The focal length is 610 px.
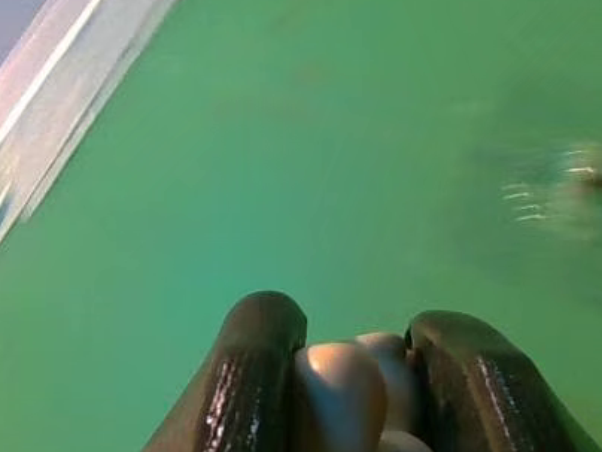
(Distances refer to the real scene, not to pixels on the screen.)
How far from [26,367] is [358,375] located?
13.0 cm

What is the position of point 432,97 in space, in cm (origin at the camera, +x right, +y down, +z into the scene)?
(3.6, -3.5, 16.5)

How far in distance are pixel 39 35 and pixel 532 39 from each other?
169 millimetres

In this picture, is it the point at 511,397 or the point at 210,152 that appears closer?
the point at 511,397

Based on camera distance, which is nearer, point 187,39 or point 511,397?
point 511,397

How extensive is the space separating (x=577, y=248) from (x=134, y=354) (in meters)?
0.12

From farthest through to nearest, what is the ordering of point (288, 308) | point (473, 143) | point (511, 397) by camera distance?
point (473, 143)
point (288, 308)
point (511, 397)

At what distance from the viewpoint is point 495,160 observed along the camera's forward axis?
0.503ft

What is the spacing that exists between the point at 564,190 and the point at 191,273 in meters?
0.10

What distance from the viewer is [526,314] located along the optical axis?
0.14 m

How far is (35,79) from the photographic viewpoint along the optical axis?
0.21 metres

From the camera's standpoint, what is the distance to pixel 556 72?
0.16 m

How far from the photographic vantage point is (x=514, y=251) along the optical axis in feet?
0.47

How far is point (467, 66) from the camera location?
0.17 meters

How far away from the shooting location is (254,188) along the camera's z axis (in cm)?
17.1

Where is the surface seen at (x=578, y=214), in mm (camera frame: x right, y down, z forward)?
(66, -3, 142)

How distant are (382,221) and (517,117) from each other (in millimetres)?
44

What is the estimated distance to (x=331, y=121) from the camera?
17.2 cm

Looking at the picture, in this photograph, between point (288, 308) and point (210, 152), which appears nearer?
point (288, 308)

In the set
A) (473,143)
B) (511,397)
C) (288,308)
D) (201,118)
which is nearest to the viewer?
(511,397)

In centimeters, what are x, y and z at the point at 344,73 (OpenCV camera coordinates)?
(1.3, -4.4, 17.6)

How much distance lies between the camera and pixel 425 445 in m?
0.07
